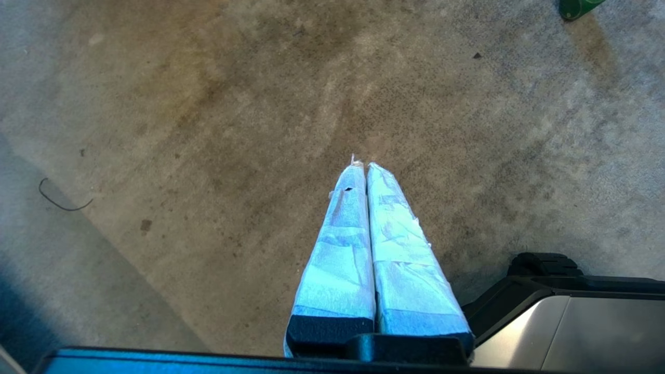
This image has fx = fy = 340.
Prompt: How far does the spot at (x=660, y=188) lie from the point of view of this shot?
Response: The spot at (x=660, y=188) sits about 59.4cm away.

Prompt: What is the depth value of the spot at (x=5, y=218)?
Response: 60.7cm.

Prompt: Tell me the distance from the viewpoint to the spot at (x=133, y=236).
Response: Depth: 60.5cm.

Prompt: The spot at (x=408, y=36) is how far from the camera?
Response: Close to 58.9cm.

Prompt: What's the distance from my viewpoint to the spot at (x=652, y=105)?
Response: Roughly 58.9cm from the viewpoint.

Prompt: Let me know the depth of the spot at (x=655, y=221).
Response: About 59.5cm from the camera.

